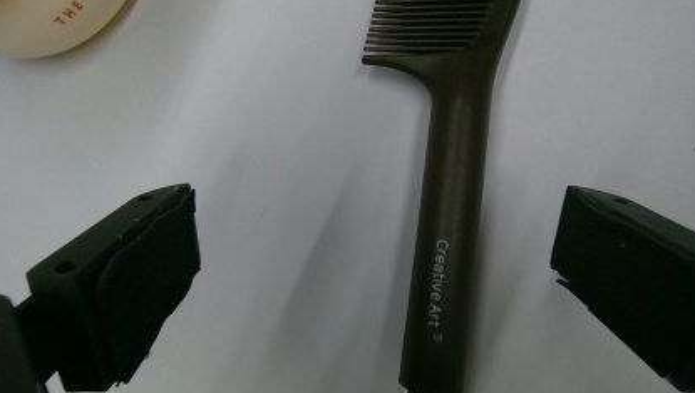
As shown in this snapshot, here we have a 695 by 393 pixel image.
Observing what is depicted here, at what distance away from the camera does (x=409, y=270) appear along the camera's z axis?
0.418ft

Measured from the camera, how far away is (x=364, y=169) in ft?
0.438

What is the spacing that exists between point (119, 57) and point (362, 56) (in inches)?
4.16

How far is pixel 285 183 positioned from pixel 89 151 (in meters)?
0.089

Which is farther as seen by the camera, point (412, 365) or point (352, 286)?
point (352, 286)

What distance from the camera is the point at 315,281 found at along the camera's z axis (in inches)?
5.23

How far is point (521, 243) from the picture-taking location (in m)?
0.122

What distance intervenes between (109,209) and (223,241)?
0.053 meters

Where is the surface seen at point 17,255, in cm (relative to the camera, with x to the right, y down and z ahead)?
(-14.2, 2.5, 15.6)

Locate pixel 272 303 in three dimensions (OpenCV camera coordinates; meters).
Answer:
(-0.028, 0.040, 0.135)

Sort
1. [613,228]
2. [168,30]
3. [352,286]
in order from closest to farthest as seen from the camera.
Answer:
[613,228] → [352,286] → [168,30]

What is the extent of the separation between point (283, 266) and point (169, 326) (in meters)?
0.052

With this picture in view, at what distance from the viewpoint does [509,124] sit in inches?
4.95

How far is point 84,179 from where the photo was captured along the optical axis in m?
0.154

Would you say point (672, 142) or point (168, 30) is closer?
point (672, 142)

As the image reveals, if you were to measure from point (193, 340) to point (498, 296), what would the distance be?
0.371 feet

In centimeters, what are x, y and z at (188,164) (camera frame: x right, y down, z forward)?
(-6.4, -1.3, 14.6)

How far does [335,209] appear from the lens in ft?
0.439

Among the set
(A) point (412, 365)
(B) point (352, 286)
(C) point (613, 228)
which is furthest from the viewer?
(B) point (352, 286)

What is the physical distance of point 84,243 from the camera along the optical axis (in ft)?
0.208

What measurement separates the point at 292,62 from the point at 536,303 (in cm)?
12.4

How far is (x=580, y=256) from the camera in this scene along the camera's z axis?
7.8 cm
